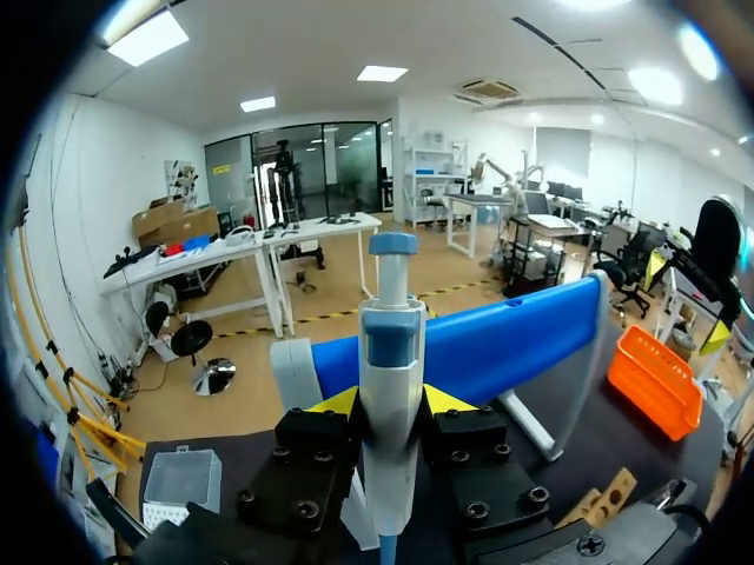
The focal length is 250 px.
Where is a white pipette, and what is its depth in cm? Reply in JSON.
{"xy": [389, 377], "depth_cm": 8.8}
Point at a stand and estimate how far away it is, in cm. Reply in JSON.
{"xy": [495, 341], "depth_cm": 14.9}
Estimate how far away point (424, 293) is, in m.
2.299
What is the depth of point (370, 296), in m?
2.269
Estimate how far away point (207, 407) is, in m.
1.136
